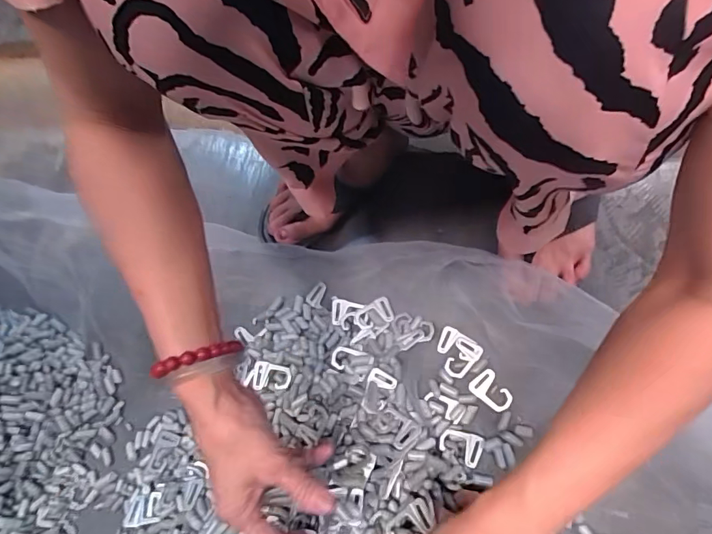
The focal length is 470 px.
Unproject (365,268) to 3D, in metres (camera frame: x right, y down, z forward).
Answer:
(0.013, 0.002, 0.543)

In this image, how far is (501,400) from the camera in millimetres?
464

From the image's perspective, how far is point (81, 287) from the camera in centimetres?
58.4

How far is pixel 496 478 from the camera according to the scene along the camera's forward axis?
1.433ft

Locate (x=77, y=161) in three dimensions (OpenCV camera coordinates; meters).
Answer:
(-0.184, -0.070, 0.327)

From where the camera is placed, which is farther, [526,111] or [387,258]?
[387,258]

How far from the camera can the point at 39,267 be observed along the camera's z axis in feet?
2.057

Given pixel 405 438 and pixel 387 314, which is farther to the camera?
pixel 387 314

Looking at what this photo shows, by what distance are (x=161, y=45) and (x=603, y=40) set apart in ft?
0.595

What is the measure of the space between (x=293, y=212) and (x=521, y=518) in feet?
1.313

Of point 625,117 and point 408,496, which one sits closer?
point 625,117

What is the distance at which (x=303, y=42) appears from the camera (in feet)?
0.764

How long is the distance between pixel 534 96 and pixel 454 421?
374 mm

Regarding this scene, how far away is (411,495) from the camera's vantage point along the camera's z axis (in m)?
0.416

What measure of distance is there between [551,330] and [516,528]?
0.224 meters

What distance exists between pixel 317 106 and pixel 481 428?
347 millimetres

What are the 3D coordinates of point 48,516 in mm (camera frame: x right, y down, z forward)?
(-318, 261, 515)

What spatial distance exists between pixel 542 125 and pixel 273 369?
16.05 inches

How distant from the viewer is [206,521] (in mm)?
462

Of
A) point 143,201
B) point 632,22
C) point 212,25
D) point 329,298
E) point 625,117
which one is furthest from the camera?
point 329,298

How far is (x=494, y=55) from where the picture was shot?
0.163 meters

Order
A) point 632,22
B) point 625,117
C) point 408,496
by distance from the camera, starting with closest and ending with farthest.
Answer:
1. point 632,22
2. point 625,117
3. point 408,496

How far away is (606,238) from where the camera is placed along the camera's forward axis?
0.506 meters
